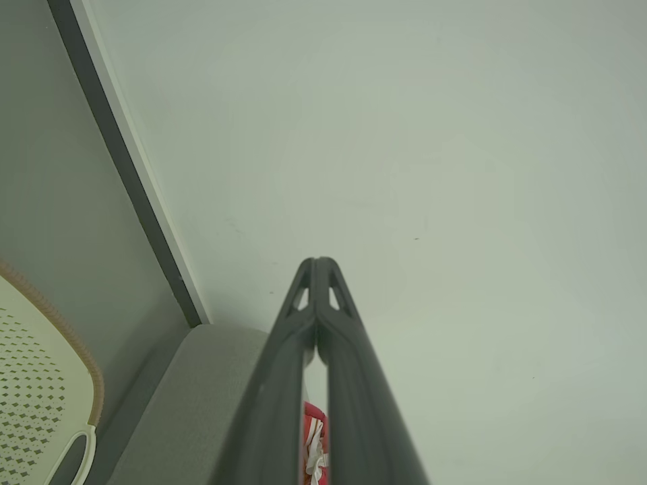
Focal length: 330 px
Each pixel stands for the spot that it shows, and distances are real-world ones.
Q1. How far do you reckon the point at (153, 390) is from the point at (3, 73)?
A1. 574mm.

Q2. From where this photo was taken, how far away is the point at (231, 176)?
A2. 591mm.

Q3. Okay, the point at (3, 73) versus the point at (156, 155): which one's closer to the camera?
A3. The point at (3, 73).

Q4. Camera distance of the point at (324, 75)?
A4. 488mm.

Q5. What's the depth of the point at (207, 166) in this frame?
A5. 593mm.

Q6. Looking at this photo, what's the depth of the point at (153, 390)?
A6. 615mm.

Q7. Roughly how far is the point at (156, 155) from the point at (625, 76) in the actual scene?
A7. 727mm.

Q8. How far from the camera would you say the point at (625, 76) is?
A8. 423mm.

